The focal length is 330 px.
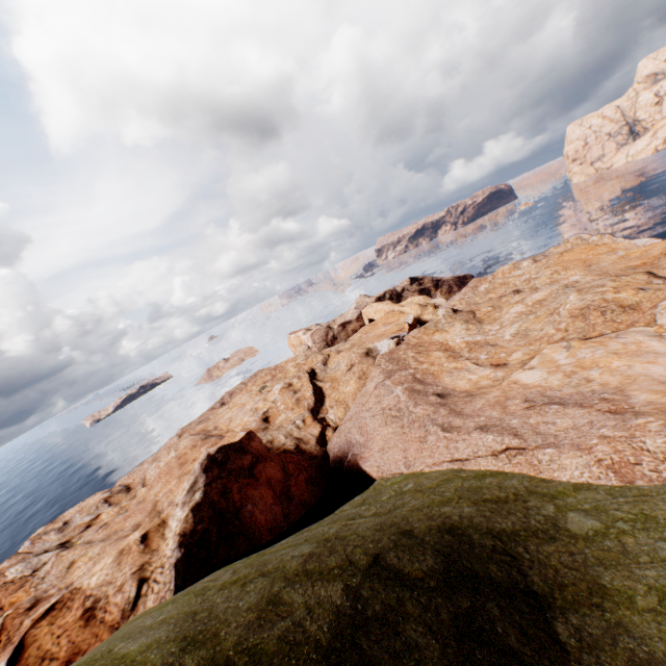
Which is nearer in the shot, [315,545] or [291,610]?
[291,610]

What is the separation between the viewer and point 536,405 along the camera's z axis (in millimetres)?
21219

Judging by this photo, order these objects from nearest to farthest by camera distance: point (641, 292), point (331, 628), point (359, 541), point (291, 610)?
point (331, 628) < point (291, 610) < point (359, 541) < point (641, 292)

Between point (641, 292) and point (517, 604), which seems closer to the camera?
point (517, 604)

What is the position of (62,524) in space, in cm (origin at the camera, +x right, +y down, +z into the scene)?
(-2767, 1968, 3412)

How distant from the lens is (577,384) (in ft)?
70.1

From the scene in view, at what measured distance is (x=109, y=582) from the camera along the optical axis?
14.8 metres

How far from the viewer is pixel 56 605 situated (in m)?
14.6

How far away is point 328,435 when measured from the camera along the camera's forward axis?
3709 cm

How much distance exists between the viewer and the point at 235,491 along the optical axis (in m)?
20.6

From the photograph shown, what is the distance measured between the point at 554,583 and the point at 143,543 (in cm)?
1714

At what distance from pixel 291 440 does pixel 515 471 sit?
22734mm

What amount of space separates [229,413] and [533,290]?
4583cm

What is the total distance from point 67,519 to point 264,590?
39.1 m

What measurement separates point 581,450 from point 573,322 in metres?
16.3

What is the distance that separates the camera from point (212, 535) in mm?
16562

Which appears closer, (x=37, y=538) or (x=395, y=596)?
(x=395, y=596)

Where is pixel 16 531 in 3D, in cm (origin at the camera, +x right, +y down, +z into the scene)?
(-7470, 4673, 7850)

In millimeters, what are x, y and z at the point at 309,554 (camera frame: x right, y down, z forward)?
(-831, 7844, 11812)

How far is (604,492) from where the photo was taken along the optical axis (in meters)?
14.5

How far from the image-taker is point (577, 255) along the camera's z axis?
42.1 metres

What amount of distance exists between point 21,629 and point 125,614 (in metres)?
5.20

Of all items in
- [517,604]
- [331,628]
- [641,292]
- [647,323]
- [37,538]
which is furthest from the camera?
[37,538]
